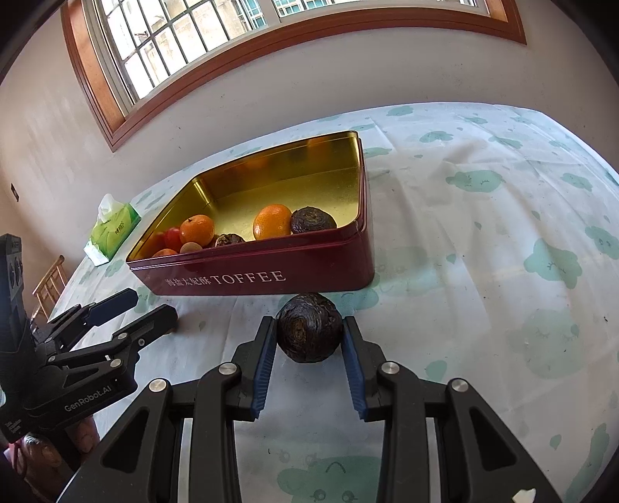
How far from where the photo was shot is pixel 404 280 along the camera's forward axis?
5.80 inches

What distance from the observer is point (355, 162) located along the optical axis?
0.261 m

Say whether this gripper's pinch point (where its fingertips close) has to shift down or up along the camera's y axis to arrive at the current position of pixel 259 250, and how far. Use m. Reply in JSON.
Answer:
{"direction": "up", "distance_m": 0.044}

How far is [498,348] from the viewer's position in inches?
3.68

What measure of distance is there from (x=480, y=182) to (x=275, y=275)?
222 millimetres

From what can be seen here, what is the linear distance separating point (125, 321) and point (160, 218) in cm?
13.2

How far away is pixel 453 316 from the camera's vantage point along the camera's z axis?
11.8 cm

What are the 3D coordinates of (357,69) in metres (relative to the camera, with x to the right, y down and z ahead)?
(0.130, -0.514, 0.468)

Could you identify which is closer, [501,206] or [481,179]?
[501,206]

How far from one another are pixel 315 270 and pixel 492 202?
0.578ft

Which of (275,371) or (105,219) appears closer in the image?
(275,371)

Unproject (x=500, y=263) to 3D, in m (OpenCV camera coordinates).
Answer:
(0.135, 0.000, 0.126)

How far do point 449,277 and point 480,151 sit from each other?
22.7cm

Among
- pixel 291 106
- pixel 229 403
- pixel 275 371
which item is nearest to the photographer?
pixel 229 403

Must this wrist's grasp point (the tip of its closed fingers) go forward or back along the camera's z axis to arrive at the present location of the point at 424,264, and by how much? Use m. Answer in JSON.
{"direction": "forward", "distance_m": 0.021}

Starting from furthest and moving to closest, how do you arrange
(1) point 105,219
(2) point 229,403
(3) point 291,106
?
1. (3) point 291,106
2. (1) point 105,219
3. (2) point 229,403

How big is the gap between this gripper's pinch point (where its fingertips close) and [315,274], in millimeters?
35

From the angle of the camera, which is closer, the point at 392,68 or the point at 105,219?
the point at 105,219

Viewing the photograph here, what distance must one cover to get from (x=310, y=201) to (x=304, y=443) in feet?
0.722

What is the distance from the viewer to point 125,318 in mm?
216

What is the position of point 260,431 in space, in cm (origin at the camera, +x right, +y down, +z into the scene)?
(-2.7, 9.4, 10.7)

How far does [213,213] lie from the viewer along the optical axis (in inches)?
12.15

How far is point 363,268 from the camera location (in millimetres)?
145

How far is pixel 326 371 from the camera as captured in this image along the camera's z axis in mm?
124

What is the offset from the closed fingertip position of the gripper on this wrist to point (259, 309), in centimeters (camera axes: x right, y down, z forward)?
(-3.6, -0.3, 4.0)

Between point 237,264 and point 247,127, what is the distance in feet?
2.098

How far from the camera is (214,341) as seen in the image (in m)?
0.160
